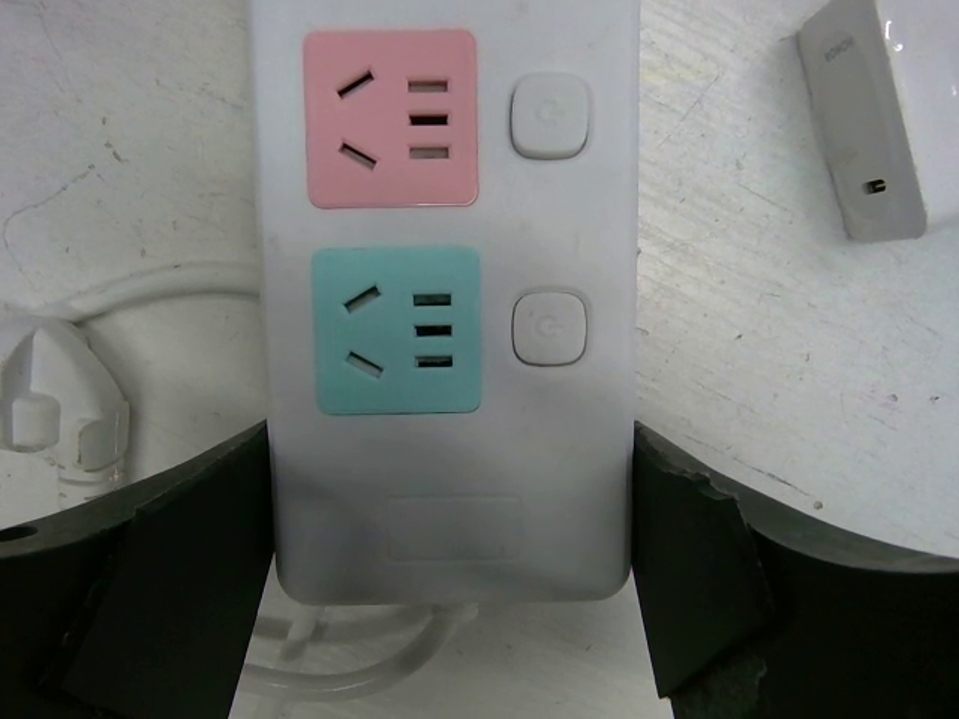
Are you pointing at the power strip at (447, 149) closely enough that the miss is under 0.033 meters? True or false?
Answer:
false
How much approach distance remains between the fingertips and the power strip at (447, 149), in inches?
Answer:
1.0 inches
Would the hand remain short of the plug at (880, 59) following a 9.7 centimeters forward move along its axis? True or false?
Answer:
false
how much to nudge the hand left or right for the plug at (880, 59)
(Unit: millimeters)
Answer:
88 millimeters right
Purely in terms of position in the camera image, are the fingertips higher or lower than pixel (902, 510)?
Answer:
higher
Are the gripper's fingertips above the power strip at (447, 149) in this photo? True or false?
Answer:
false
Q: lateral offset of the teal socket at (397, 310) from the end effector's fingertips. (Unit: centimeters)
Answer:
1.0 centimeters left
